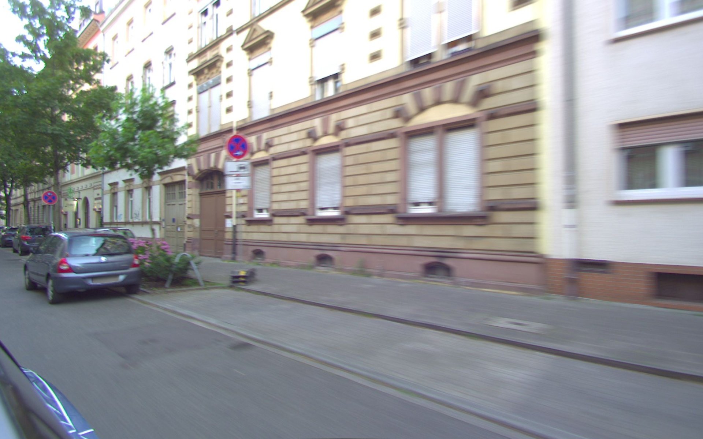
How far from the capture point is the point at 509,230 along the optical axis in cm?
746

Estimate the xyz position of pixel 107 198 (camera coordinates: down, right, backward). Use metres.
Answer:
(-1.27, -15.84, -24.24)

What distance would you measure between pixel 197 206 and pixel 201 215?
0.45 m

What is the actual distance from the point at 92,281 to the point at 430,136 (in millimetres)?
7912

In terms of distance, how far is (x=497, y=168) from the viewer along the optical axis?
764 cm

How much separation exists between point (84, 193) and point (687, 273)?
111 feet

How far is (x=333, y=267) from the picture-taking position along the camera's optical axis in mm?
10802

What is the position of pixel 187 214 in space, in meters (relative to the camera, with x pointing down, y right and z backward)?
(-0.17, -7.14, -16.43)

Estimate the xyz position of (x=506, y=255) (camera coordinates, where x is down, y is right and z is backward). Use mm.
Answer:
(735, 3278, -7445)

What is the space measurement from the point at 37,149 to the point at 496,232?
19.8 m

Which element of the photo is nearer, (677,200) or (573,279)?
(677,200)

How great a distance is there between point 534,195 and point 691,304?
2.84 metres

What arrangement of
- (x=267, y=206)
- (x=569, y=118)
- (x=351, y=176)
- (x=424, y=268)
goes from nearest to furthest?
(x=569, y=118)
(x=424, y=268)
(x=351, y=176)
(x=267, y=206)

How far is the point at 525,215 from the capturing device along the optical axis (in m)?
7.23

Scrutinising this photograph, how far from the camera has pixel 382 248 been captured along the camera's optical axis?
9.47 m

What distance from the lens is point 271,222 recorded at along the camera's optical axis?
12607 millimetres

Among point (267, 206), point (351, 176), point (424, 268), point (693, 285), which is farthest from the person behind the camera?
point (267, 206)

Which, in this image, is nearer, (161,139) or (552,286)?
(552,286)

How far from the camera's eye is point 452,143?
846 cm

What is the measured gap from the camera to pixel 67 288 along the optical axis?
22.8ft

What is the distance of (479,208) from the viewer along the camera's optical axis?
8079 mm

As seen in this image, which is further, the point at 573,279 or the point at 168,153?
the point at 168,153

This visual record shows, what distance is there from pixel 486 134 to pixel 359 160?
11.4 ft
